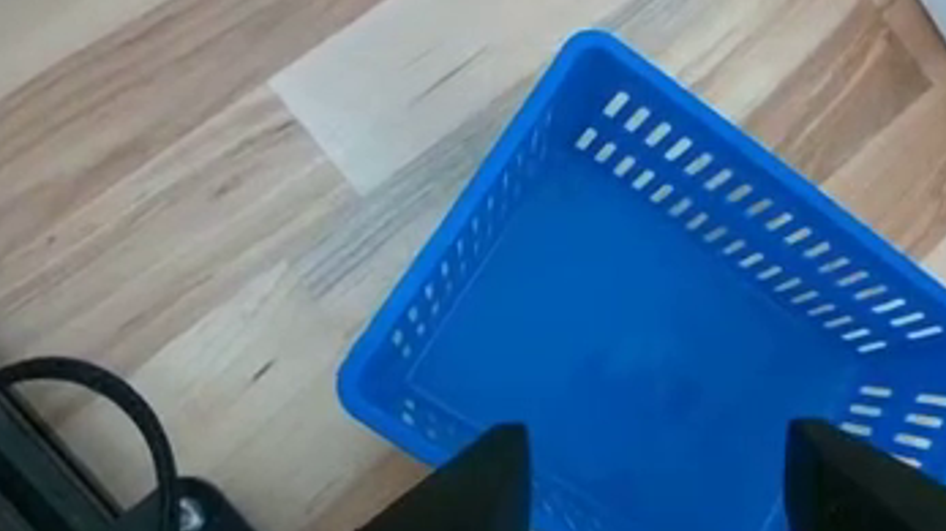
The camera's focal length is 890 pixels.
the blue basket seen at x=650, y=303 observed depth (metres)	0.279
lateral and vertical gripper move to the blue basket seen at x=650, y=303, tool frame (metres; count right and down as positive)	[0.013, 0.039]
